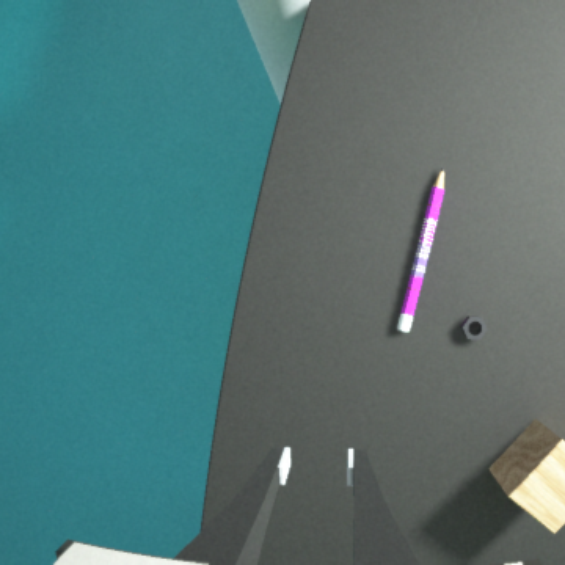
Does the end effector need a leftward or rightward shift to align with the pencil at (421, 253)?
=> right
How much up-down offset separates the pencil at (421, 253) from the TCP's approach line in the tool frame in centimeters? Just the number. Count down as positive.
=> -6.7
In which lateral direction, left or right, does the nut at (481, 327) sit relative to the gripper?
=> right
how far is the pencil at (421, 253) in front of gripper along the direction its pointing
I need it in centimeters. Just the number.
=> 19.3
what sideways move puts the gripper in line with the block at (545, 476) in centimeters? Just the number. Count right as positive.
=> 14.2
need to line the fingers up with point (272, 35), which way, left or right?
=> left
